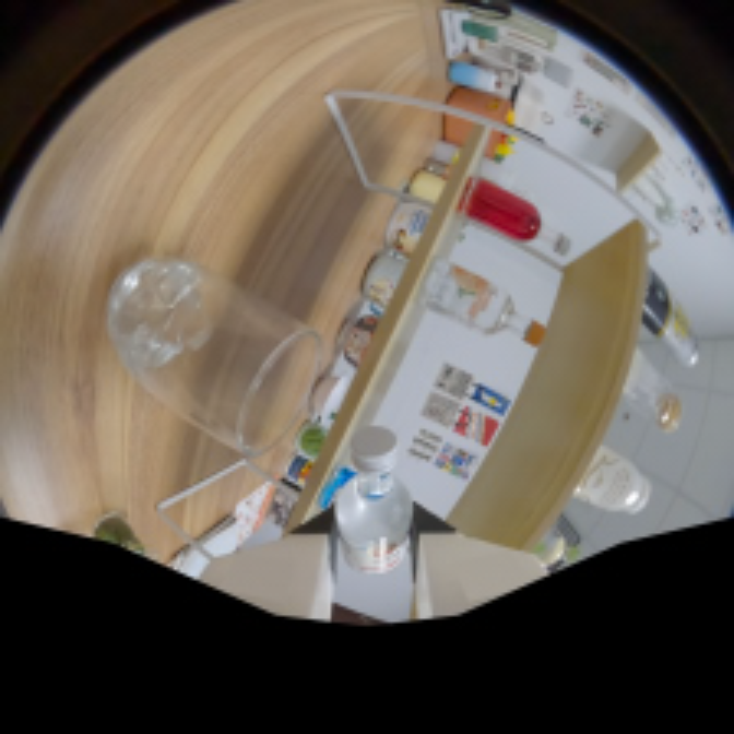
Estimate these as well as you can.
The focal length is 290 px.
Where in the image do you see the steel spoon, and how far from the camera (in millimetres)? I'd need a view that shows the steel spoon, and this one doesn't.
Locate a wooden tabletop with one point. x=198, y=165
